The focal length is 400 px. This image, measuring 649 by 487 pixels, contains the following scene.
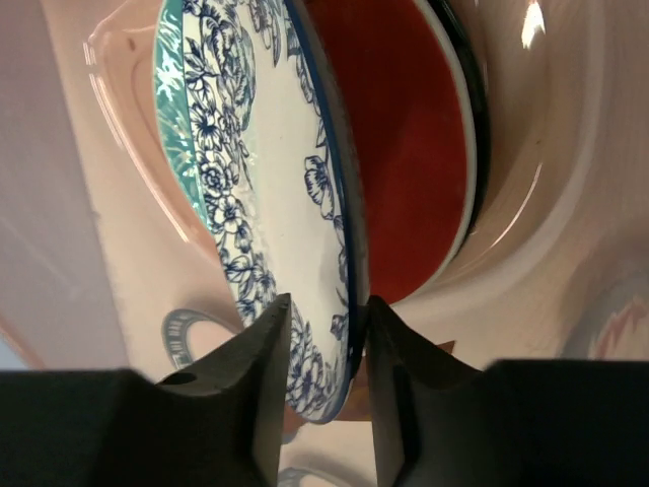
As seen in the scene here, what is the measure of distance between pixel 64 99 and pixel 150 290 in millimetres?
223

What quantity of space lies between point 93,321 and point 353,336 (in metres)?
0.538

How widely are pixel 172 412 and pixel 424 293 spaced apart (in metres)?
0.238

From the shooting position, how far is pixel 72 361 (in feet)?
1.808

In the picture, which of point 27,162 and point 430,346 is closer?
point 430,346

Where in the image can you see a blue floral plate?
[274,203]

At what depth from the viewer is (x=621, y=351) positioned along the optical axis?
0.212 m

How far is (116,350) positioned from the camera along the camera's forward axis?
24.31 inches

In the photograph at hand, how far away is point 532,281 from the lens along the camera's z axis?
0.224 metres

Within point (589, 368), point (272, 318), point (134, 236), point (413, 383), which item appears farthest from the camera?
point (134, 236)

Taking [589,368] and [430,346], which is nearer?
[589,368]

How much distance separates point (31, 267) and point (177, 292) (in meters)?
0.160

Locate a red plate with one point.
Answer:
(406, 152)

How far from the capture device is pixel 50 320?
0.485m

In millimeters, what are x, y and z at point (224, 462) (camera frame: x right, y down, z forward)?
(-17, 35, 64)

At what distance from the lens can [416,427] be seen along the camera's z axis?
0.066 metres

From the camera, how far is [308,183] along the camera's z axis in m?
0.134

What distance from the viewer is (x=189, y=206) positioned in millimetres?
354

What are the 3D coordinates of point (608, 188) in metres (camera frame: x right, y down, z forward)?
(0.130, -0.027, 0.183)
